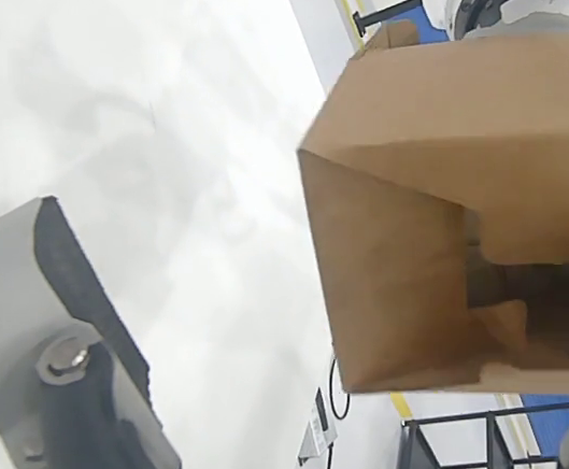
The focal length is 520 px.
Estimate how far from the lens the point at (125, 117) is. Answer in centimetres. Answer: 35.2cm
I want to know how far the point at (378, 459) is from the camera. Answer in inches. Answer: 80.6in
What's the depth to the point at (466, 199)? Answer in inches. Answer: 4.5in
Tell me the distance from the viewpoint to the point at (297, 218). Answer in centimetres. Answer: 55.0cm
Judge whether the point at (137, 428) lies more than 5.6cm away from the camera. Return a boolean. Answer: True
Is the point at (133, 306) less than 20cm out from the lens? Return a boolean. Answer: False
